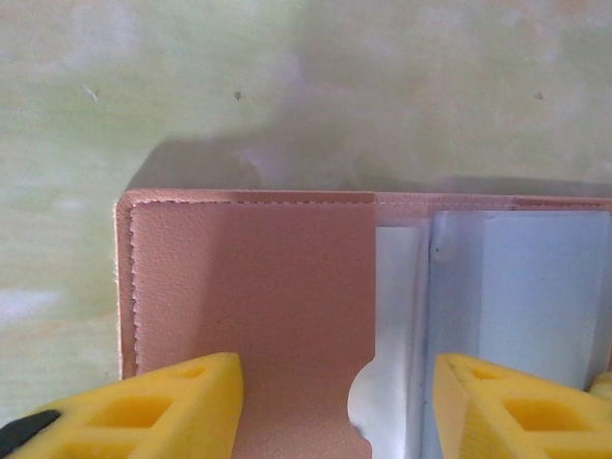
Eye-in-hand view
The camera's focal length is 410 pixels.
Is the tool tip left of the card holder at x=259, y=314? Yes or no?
no
